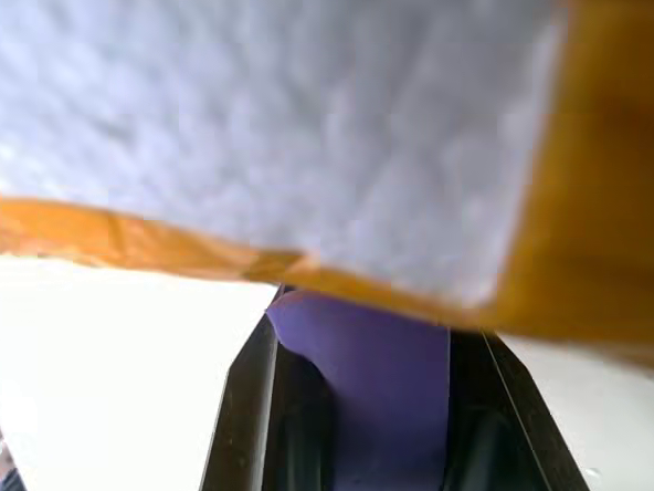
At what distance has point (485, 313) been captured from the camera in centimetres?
6.0

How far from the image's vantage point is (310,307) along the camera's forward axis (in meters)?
0.066

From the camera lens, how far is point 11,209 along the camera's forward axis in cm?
6.3

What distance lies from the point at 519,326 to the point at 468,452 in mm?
20

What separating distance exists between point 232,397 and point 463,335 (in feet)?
0.119

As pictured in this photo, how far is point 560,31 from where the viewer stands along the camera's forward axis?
0.046m

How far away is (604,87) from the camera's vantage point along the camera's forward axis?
0.045 m

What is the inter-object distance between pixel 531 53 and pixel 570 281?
0.028 meters

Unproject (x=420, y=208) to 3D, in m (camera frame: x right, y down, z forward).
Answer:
(0.012, -0.005, 0.057)

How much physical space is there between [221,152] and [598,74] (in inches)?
1.72

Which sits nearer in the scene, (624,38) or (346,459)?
(624,38)

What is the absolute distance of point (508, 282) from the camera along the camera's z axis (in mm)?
58

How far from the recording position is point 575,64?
0.046m

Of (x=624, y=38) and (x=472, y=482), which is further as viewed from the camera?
(x=472, y=482)

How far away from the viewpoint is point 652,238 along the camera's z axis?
0.048m

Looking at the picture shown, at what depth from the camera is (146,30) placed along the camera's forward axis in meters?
0.049

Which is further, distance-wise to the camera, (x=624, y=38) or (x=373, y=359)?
(x=373, y=359)

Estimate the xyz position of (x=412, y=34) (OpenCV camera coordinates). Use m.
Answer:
(0.010, -0.024, 0.048)

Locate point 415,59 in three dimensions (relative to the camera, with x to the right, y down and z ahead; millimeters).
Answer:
(10, -21, 50)
